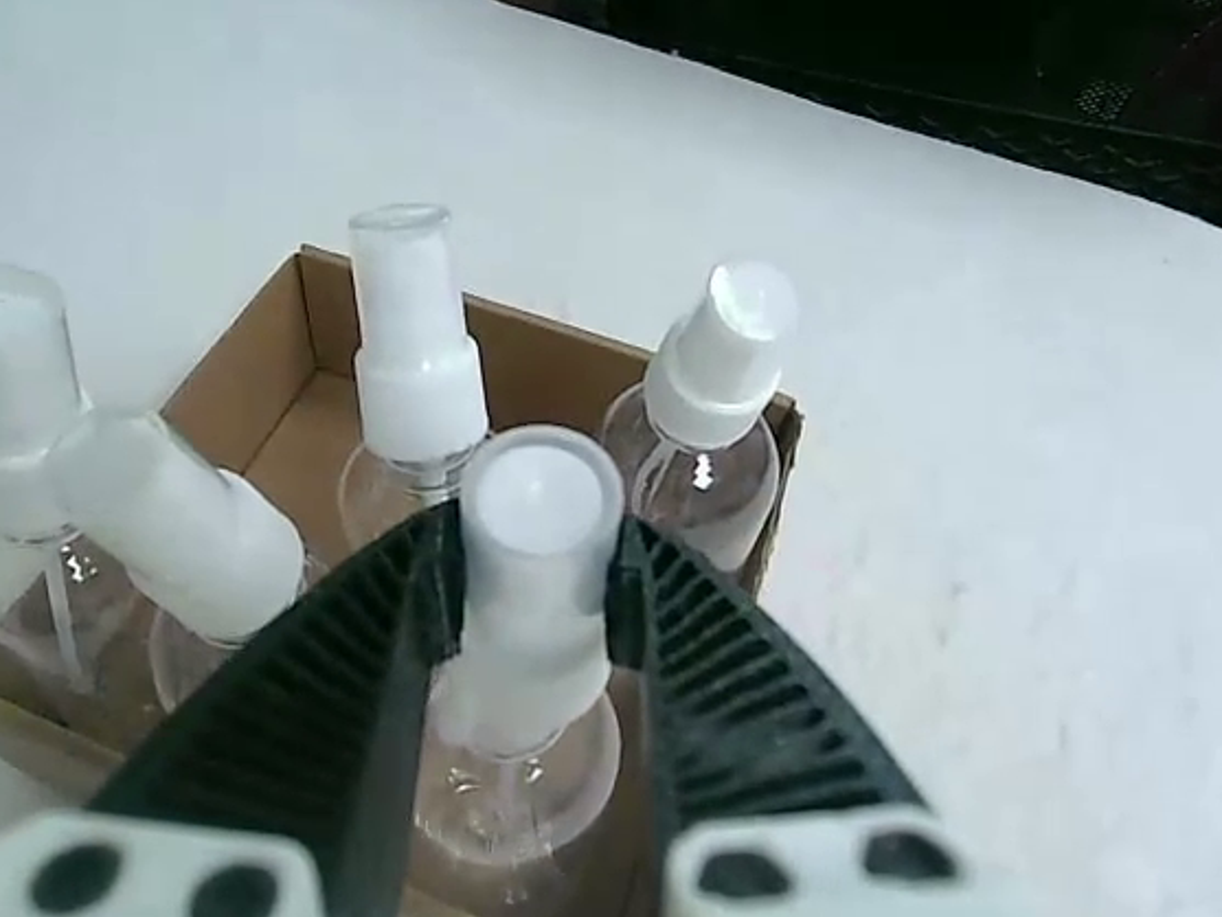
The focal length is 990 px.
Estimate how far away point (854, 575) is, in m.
0.326
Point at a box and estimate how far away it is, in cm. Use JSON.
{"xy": [268, 406], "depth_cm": 33.1}
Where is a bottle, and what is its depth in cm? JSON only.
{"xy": [424, 417], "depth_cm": 19.5}
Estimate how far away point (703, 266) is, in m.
0.418
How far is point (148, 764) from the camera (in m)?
0.091
